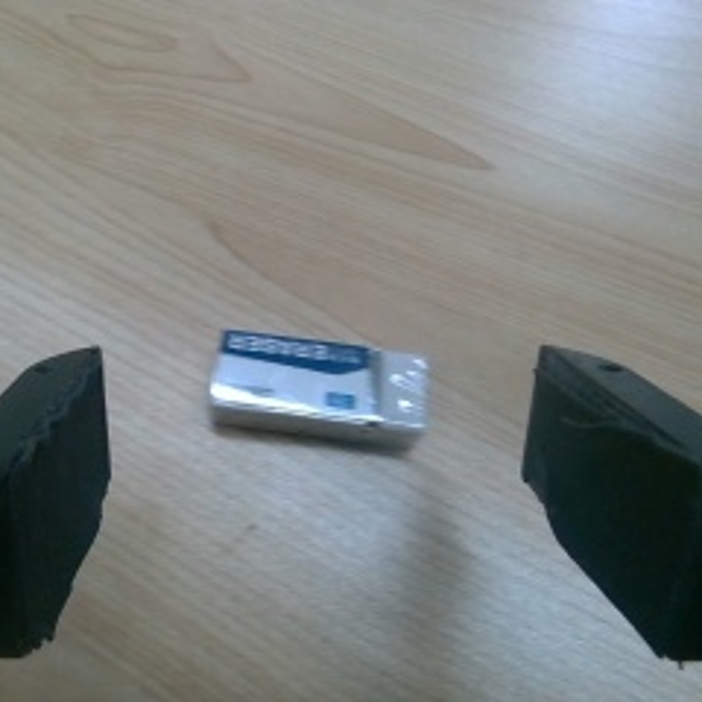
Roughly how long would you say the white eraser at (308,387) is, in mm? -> 43 mm
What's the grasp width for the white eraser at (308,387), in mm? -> 20 mm
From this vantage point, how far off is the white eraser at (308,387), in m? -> 0.130 m
